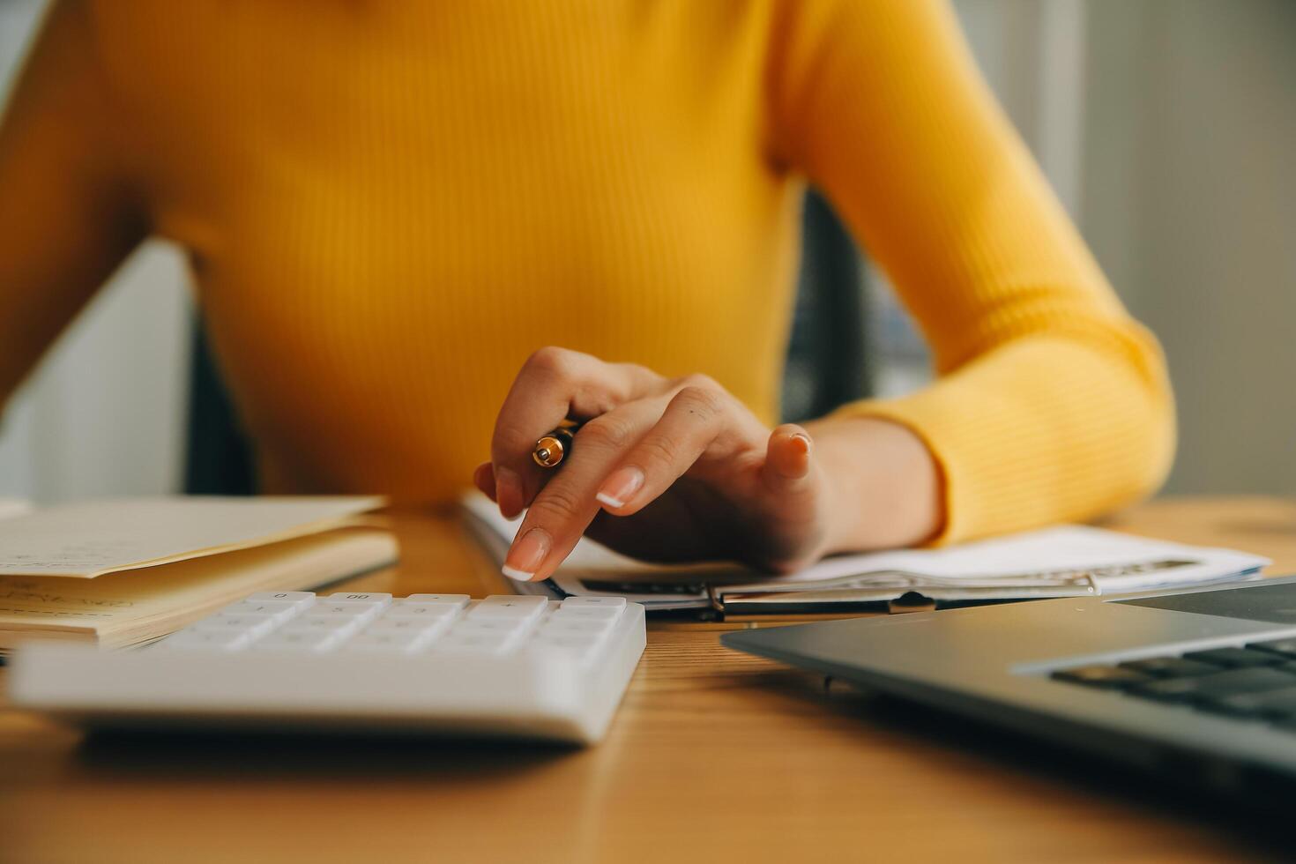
Q1. Out of the white calculator and the stack of paper at (892,573), which is closer in?
A1. The white calculator

Q2. From end to end, how long is the stack of paper at (892,573)? I need it in mm.
A2. About 292 millimeters

Q3. If you stretched a string from the white calculator at (356,668) straight to the stack of paper at (892,573), how long would it be? I need it in mm.
A3. About 233 millimeters

